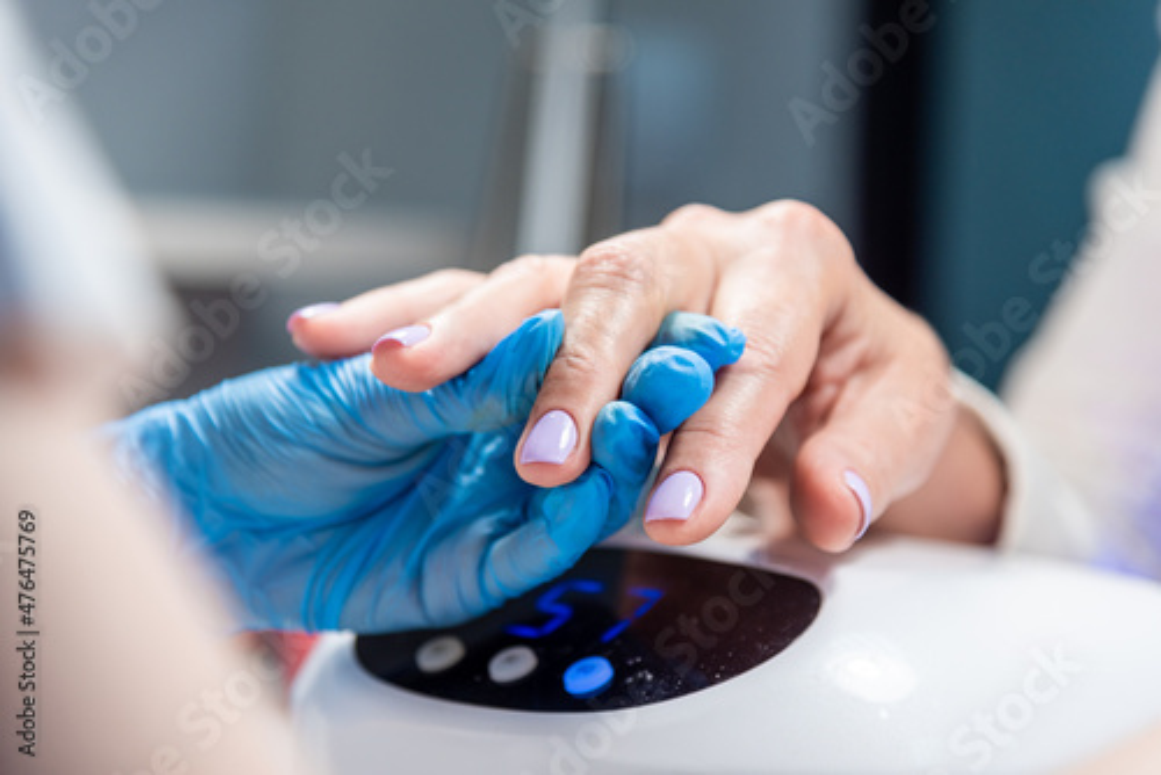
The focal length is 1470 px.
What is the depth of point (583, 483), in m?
0.330
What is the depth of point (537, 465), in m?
0.320
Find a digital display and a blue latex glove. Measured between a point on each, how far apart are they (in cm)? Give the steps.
Digital display: at (607, 636), depth ≈ 34.9 cm
Blue latex glove: at (405, 479), depth ≈ 37.9 cm
Difference across the image ≈ 6.3 cm
Depth difference = 37.9 - 34.9 = 3.0 cm
Distance = √(difference across the image² + depth difference²) = √(6.3² + 3.0²) = 7.0 cm
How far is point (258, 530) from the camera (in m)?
0.383
